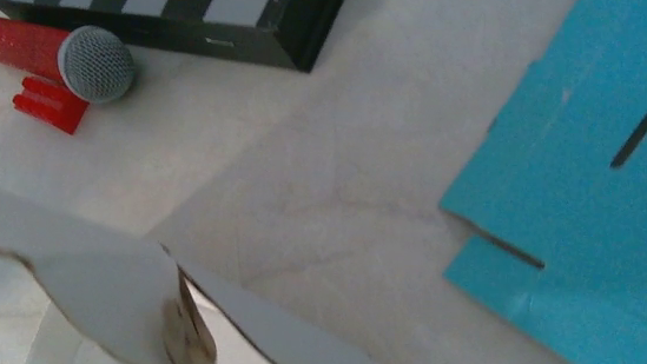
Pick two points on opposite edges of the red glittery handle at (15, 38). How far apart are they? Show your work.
Physical size ≈ 3.5 cm
Edge pixels: (10, 64), (19, 22)
Size in the image = √((19 − 10)² + (64 − 22)²) = 43 px
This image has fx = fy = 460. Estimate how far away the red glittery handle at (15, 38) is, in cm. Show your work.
Distance from the camera = focal length × physical size ÷ size in the image = 460 × 3.5 ÷ 43 = 37.4 cm
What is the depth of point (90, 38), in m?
0.313
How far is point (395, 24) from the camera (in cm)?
26.0
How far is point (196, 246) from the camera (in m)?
0.279
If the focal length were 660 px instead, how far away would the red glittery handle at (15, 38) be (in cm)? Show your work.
Distance from the camera = focal length × physical size ÷ size in the image = 660 × 3.5 ÷ 43 = 53.7 cm
